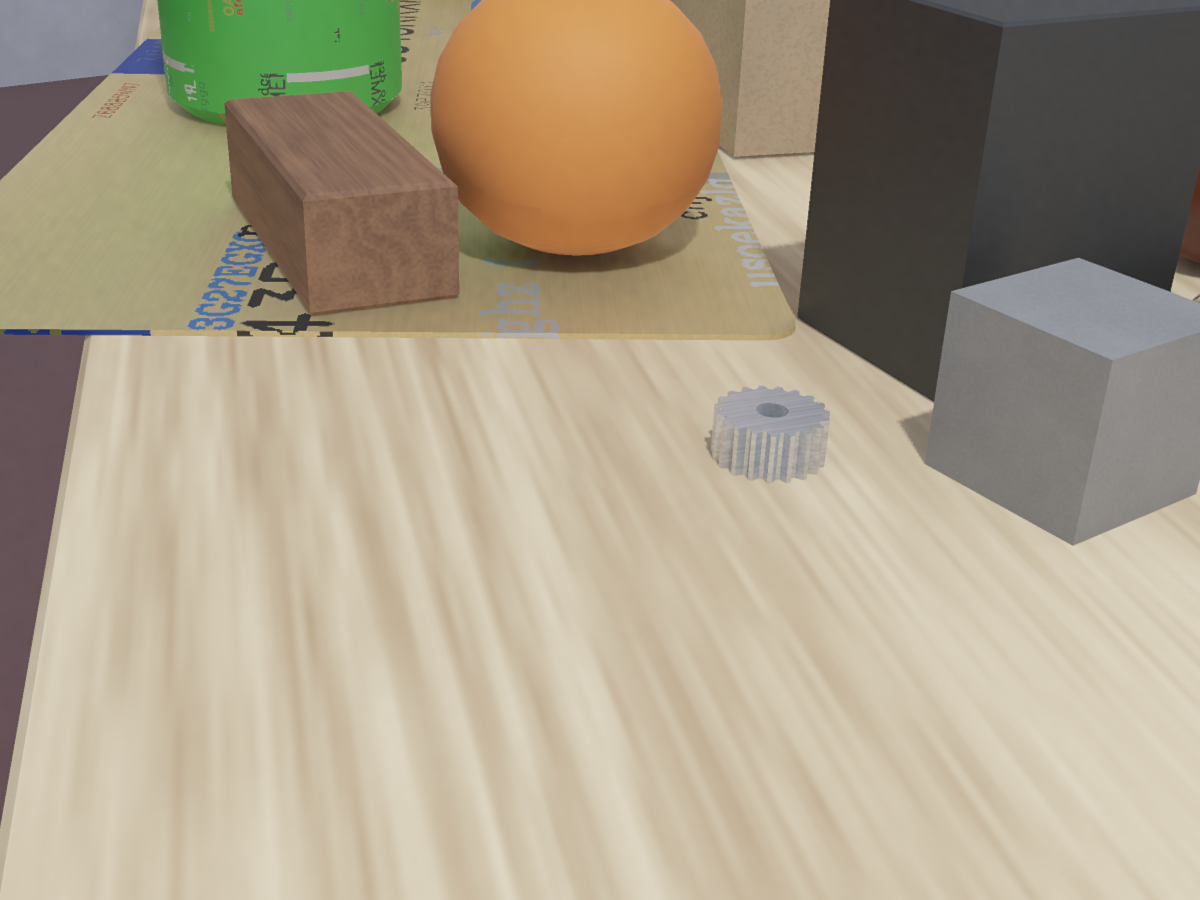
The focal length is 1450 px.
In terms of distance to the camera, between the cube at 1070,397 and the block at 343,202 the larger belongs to the block.
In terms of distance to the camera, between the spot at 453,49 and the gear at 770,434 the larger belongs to the spot at 453,49.
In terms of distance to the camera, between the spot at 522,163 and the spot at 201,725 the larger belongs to the spot at 522,163.
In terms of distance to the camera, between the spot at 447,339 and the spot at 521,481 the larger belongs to the spot at 447,339.
